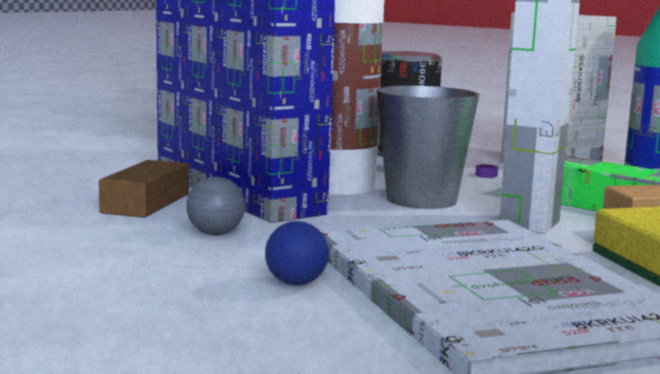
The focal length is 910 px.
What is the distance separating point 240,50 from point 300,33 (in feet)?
0.186

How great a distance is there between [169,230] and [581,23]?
1.500 feet

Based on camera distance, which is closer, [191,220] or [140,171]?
[191,220]

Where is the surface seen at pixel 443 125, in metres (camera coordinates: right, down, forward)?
(0.092, -0.050, 0.744)

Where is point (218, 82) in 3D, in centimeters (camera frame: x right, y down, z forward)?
(-9.2, -8.6, 75.4)

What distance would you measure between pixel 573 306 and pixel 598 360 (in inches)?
2.00

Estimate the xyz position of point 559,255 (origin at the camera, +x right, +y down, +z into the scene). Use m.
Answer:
(0.152, 0.045, 0.603)

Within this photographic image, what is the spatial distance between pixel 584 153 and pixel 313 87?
35.2 cm

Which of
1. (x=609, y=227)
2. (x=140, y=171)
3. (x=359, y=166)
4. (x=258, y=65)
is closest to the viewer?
(x=609, y=227)

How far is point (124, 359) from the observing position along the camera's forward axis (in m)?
0.451

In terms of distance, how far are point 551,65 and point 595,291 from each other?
209 millimetres

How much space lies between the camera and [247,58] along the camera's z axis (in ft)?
2.333

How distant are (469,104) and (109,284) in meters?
0.340

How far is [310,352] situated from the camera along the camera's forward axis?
18.37 inches

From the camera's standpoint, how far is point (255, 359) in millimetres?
456

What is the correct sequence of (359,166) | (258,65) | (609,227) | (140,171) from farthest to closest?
(359,166)
(140,171)
(258,65)
(609,227)

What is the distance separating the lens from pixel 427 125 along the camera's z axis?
2.438 feet

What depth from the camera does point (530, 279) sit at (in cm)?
55.3

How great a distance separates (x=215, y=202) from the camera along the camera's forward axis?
647 mm

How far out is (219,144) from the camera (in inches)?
30.05

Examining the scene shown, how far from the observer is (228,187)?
0.656 meters

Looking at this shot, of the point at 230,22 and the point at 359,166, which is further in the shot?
the point at 359,166
